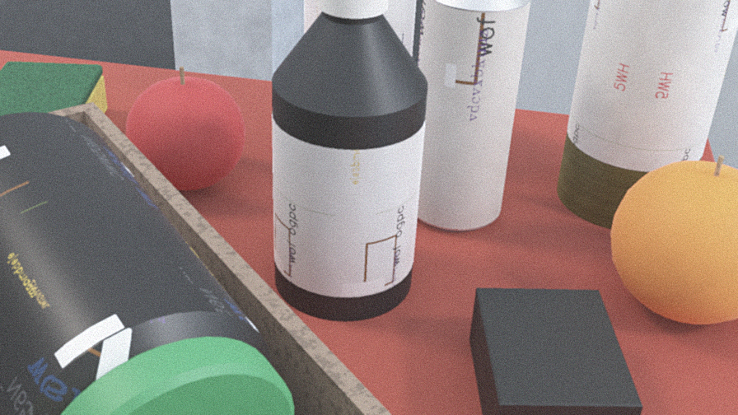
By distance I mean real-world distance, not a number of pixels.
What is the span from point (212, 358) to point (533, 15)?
1250 mm

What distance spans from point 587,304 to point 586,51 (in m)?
0.15

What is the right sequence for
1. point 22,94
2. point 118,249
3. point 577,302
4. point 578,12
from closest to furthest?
point 118,249
point 577,302
point 22,94
point 578,12

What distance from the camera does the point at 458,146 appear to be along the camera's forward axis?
0.48m

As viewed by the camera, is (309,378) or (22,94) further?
(22,94)

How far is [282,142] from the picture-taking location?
15.98 inches

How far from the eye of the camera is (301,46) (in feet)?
1.30

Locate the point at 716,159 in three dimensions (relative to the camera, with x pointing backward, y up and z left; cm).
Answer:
(-148.4, 7.7, -55.7)

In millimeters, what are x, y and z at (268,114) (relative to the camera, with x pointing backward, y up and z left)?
(-619, 63, 68)

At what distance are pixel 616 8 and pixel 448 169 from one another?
11.7 cm

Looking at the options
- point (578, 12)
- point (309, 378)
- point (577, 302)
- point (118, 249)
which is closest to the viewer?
point (118, 249)

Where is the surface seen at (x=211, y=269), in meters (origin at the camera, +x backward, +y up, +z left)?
(-0.367, -0.025, 0.063)

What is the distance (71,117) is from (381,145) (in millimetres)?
161

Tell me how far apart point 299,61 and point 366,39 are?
31 mm

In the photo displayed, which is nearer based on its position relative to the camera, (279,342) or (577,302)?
(279,342)

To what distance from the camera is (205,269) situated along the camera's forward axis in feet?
0.92

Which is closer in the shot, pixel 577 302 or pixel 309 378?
pixel 309 378

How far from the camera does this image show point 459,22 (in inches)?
17.40

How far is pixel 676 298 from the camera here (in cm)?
42.1

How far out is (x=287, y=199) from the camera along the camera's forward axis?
420 mm

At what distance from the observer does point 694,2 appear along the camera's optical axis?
1.457 feet

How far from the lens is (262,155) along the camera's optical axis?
57.3cm

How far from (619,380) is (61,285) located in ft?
0.74
